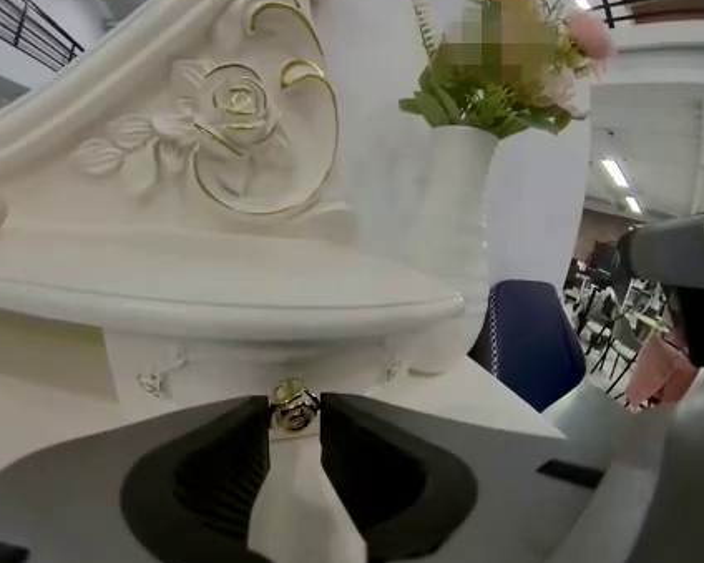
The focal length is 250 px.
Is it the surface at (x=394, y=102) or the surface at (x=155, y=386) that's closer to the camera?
The surface at (x=155, y=386)
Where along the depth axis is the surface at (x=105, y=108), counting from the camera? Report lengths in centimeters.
10.1cm
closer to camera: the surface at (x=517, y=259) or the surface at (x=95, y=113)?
The surface at (x=95, y=113)
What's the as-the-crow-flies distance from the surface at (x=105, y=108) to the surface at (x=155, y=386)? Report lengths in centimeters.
19.8cm
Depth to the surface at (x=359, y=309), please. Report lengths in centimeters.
10.1cm
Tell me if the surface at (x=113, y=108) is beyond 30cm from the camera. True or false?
False
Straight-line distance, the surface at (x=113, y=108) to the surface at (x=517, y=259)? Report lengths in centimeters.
59.3cm
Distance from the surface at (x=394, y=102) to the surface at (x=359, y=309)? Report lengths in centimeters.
23.3cm
